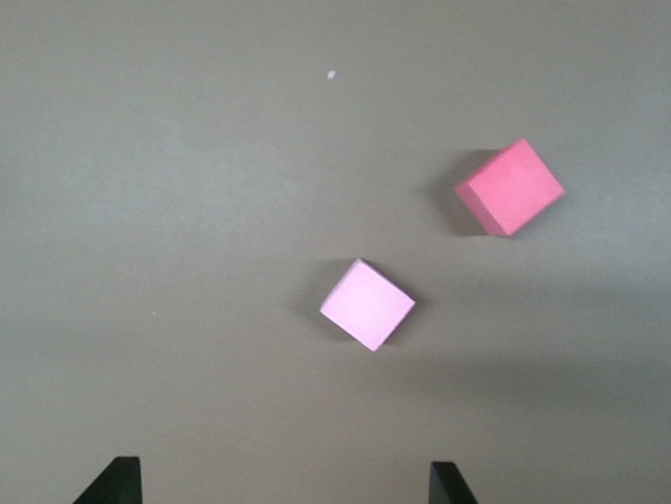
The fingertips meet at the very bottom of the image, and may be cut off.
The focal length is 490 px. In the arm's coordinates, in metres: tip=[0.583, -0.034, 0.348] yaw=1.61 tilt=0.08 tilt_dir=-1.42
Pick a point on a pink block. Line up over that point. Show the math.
Pink block: pixel (367, 305)
Where the gripper would land: (334, 328)
Gap right in the image ~ 0.034 m
Gap up in the image ~ 0.029 m
Image right, in the arm's axes = (cos(yaw), sin(yaw)) = (cos(1.61), sin(1.61)) = (-0.039, 0.999)
Image up, in the arm's axes = (-sin(yaw), cos(yaw)) = (-0.999, -0.039)
Move = gap right * image right + gap up * image up = 0.034 * (-0.039, 0.999) + 0.029 * (-0.999, -0.039) = (-0.030, 0.033) m
Goal = tip + move = (0.583, -0.034) + (-0.030, 0.033) = (0.553, -0.001) m
Length of the move = sqrt((-0.030)**2 + 0.033**2) = 0.045 m
Lined up already (within 0.02 m)? 0.045 >= 0.02, so no
